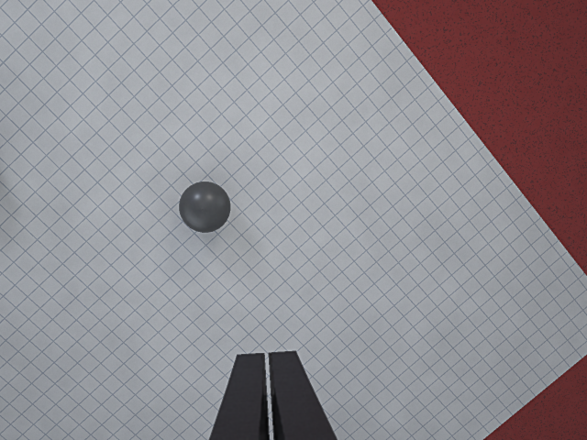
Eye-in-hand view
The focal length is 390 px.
Query: Fingertips: closer than 10 cm to the ball at (204, 206)? Reply YES or NO.
Result: NO
Query: Fingertips: closer than 10 cm to the surface at (113, 10)? Reply YES or NO.
Result: NO
Query: Fingertips: closer than 50 cm to the surface at (491, 224)? Reply YES or NO.
Result: YES
Query: Fingertips: closer than 67 cm to the surface at (12, 48)? Reply YES or NO.
Result: YES
